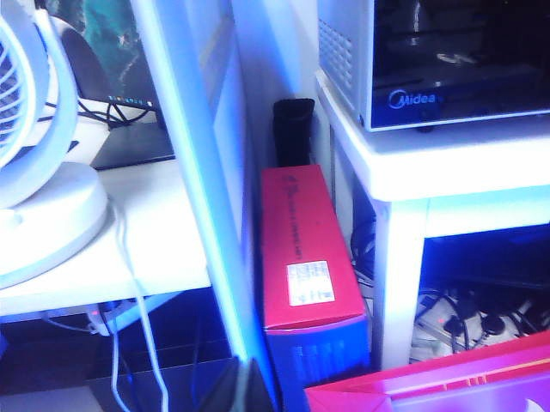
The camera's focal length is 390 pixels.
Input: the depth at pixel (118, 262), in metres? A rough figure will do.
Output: About 0.40 m
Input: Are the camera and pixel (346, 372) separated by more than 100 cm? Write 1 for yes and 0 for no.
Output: 0
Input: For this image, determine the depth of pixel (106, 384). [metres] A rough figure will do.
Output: About 0.55 m
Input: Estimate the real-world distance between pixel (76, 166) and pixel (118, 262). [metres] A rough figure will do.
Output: About 0.16 m
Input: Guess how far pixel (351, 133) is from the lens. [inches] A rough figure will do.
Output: About 17 in
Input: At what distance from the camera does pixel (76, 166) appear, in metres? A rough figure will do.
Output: About 0.48 m
